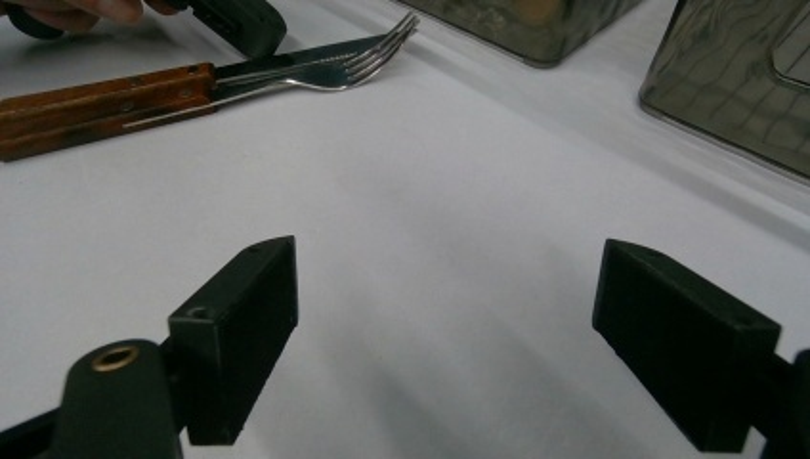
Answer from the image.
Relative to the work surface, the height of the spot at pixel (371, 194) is 0.00 m.
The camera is 0.12 m above the work surface.
